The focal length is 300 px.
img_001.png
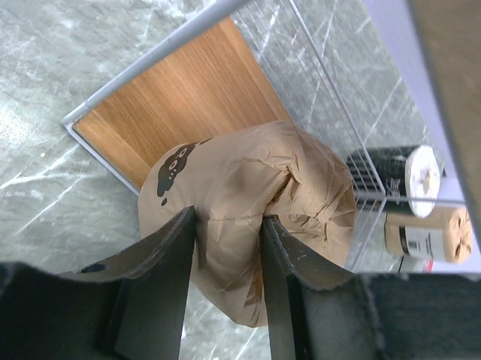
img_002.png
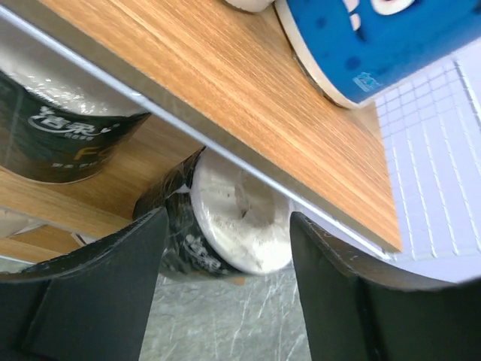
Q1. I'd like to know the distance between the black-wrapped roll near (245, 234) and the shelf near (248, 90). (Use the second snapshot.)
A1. They're about 9 cm apart.

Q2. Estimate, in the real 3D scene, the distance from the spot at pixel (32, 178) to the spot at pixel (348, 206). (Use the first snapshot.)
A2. Just about 22 cm.

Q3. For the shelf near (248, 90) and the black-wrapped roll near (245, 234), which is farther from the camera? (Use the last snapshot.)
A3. I'd go with the black-wrapped roll.

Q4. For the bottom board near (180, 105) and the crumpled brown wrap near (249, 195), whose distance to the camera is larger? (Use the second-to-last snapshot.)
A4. The bottom board is the more distant one.

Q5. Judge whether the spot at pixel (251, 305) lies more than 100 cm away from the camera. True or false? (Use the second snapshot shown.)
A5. False

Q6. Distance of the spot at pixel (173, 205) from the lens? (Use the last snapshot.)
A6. Roughly 20 cm from the viewpoint.

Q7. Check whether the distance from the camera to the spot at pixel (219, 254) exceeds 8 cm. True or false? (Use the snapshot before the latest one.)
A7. True

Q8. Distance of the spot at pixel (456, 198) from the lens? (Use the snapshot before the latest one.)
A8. Approximately 75 cm.

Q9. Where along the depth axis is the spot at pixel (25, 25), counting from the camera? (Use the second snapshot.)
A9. Around 9 cm.

